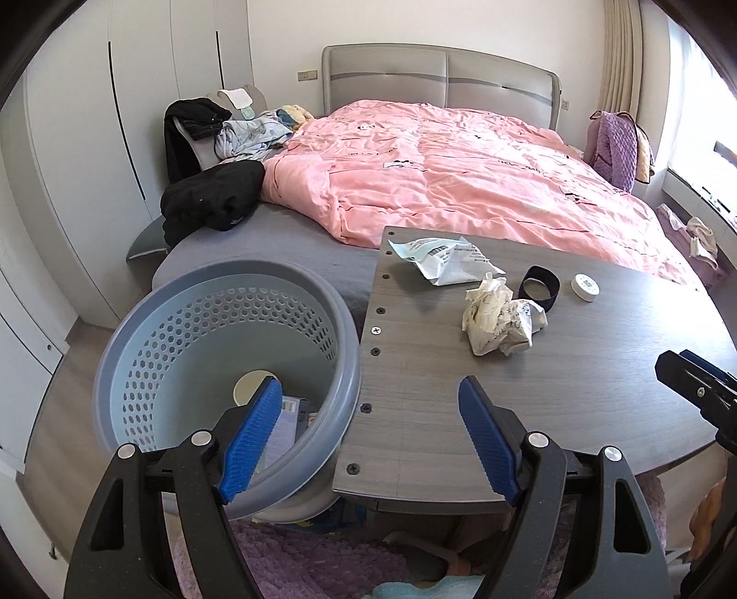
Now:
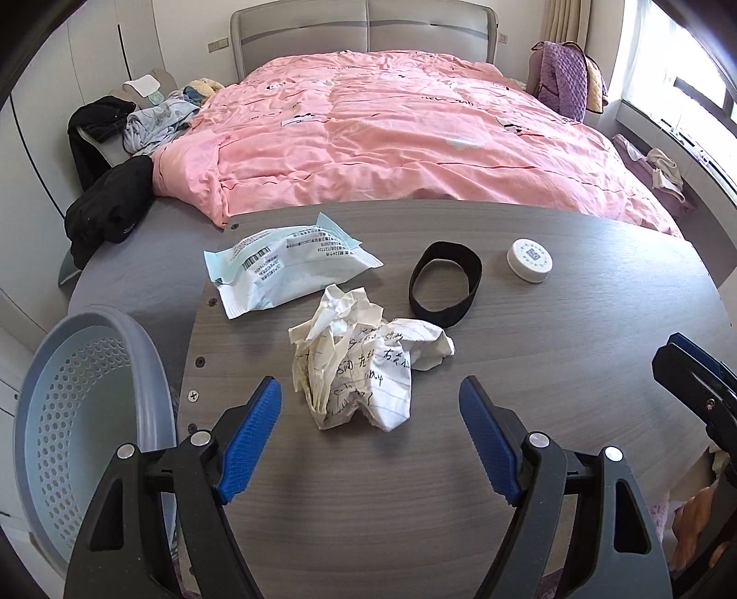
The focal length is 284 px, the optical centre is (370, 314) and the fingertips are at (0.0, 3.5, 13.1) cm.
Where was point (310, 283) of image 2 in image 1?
[462, 276]
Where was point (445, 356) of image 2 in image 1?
[542, 326]
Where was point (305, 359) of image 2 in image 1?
[475, 308]
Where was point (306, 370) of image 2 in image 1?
[474, 314]
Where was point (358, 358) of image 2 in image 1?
[506, 310]
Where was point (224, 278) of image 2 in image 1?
[414, 258]
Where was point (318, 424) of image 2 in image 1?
[475, 351]
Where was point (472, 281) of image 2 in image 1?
[553, 292]
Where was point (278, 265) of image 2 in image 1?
[449, 258]
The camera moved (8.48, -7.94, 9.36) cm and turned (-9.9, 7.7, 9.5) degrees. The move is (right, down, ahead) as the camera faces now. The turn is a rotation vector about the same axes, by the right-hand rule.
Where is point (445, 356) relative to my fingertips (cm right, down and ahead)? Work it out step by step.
Match in image 1: (542, 326)
Lens distortion: noticeable, but triangulation still works here
Without the rotation = (542, 326) rotated by (9.9, -7.7, -9.5) degrees = (491, 254)
Parallax in y = 254 − 356 = -102 px
Pixels from centre = 254 − 314 = -60 px
Depth = (focal length × move down − pixels from centre × move ahead) / parallax = (284 × (-7.94) − (-60) × 9.36) / (-102) = (-2254.96 − (-561.6)) / (-102) = -1693.36 / (-102) = 16.6 cm
Right of the camera ≈ 4.6 cm
Down from the camera ≈ 2.5 cm
From the fingertips = (right, down, depth) − fingertips = (4.6, 2.5, 16.6) − (0.0, 3.5, 13.1) = (4.6, -1.0, 3.5) cm
If I closed now, would that point be between the fingertips? no
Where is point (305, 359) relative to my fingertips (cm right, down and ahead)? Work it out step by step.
Match in image 1: (475, 308)
Lens distortion: too large to triangulate
Depth by eye ≈ 13.7 cm
Right of the camera = (x − centre x) × depth / focal length = (305 − 370) × 13.7 / 284 = -3.1 cm
Down from the camera = (y − centre y) × depth / focal length = (359 − 314) × 13.7 / 284 = 2.2 cm
From the fingertips = (right, down, depth) − fingertips = (-3.1, 2.2, 13.7) − (0.0, 3.5, 13.1) = (-3.1, -1.3, 0.6) cm
If I closed now, would that point be between the fingertips? maybe
